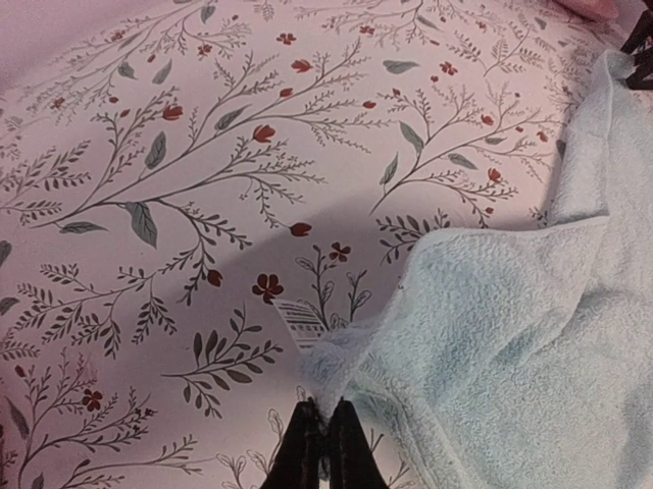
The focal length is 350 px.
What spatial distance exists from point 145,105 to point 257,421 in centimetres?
23.4

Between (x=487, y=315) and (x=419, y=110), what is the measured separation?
0.16 meters

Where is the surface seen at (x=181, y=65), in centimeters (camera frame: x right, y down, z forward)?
(-11.8, -14.4, 24.8)

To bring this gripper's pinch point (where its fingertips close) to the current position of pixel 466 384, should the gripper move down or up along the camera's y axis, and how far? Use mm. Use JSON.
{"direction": "down", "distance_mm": 25}

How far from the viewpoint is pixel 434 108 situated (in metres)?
0.24

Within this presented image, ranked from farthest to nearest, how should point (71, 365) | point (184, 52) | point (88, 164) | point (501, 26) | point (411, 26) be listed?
1. point (501, 26)
2. point (411, 26)
3. point (184, 52)
4. point (88, 164)
5. point (71, 365)

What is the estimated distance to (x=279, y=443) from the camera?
16.0cm

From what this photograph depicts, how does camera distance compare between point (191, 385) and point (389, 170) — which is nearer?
point (191, 385)

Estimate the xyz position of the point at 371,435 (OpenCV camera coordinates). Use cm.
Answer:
(2.6, 10.5, 16.5)

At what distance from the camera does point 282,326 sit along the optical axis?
0.18 metres

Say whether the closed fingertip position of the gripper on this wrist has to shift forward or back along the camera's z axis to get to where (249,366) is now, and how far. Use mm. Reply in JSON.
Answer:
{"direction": "forward", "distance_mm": 80}

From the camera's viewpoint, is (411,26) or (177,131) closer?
(177,131)

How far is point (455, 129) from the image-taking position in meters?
0.24

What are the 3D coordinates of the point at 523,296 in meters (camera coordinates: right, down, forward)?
(0.097, 0.028, 0.149)

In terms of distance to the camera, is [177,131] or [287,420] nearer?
[287,420]

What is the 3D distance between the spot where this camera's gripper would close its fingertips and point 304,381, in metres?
0.08

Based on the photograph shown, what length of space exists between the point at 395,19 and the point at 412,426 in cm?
33.5

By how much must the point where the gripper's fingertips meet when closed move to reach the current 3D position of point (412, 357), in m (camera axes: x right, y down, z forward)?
(0.044, 0.006, 0.068)

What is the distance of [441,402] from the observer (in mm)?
164

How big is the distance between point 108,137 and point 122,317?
13.7cm

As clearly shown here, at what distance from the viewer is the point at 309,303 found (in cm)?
18.8

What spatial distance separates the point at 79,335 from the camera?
0.17 m

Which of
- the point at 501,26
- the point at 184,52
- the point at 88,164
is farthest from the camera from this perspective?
the point at 501,26

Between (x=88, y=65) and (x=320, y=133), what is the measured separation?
0.24 metres

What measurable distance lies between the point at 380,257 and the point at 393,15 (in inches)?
9.77

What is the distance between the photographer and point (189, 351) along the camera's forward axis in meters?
0.17

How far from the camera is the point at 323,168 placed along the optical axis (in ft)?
0.72
